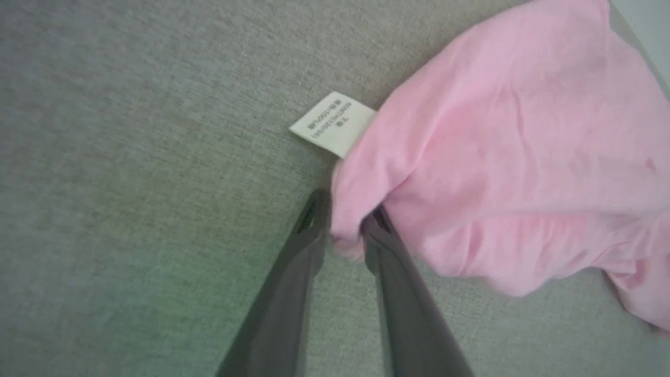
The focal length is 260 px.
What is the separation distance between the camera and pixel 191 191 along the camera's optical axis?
0.086 metres

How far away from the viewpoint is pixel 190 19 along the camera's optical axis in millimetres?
87

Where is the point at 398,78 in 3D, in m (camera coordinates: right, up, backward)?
(0.030, 0.046, -0.118)

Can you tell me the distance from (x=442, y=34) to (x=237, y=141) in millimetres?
115

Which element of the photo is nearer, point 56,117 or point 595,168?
point 56,117

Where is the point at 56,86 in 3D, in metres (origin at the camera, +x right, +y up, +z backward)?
(-0.082, 0.028, -0.072)

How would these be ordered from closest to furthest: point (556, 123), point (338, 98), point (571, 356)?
point (338, 98) → point (556, 123) → point (571, 356)

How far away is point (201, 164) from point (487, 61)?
0.448 feet

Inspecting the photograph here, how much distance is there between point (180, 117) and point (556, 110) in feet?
0.607

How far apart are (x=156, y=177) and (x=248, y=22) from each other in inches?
2.53

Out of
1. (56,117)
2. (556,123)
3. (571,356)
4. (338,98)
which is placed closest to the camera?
(56,117)

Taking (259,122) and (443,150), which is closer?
(259,122)

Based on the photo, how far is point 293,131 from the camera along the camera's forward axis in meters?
0.099

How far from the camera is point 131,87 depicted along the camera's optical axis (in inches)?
3.15

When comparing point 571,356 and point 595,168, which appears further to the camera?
point 571,356

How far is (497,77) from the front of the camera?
0.130 meters

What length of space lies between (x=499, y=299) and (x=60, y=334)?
0.196 m

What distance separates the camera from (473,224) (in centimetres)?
12.2

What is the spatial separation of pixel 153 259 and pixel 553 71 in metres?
0.214

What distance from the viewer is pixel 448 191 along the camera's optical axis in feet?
0.382

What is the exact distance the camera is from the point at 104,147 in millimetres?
77

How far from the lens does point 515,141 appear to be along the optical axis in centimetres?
13.0

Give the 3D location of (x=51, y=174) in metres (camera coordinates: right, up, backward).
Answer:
(-0.084, 0.002, -0.073)
